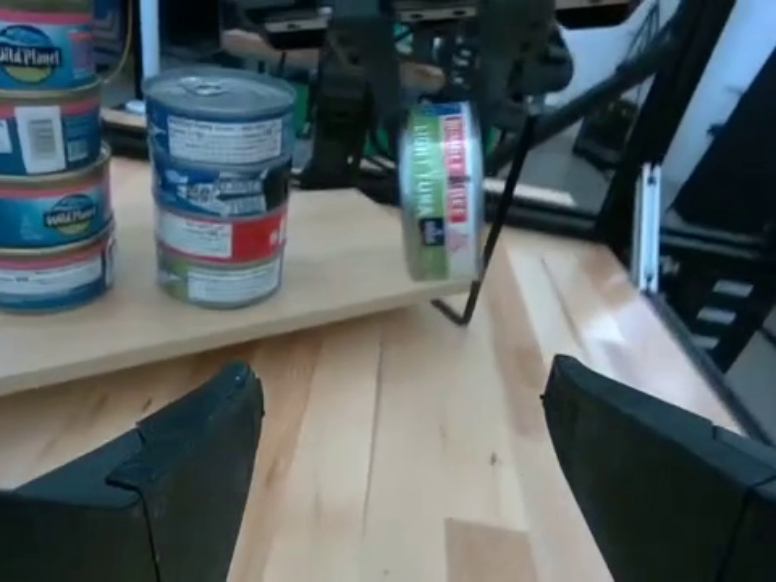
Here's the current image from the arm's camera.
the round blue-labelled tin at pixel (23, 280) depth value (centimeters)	28.0
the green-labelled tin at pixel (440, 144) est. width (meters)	0.034
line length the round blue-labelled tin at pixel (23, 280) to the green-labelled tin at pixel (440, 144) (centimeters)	23.0
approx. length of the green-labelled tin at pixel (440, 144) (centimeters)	7.8
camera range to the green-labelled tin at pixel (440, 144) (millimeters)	223
